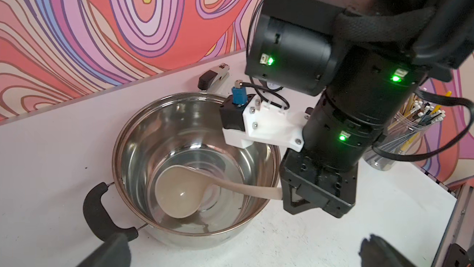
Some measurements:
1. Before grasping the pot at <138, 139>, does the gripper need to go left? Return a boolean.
true
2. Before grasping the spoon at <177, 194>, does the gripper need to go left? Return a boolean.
true
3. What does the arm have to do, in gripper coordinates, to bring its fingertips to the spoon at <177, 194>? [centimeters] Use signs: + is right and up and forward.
[-11.0, -19.6, 22.8]
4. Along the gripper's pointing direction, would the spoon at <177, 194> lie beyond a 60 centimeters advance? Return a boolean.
false
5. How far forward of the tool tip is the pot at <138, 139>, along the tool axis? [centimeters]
28.4
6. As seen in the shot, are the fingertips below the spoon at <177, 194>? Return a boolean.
true
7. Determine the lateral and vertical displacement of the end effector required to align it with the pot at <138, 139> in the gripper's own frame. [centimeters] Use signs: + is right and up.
[-18.3, -13.5]
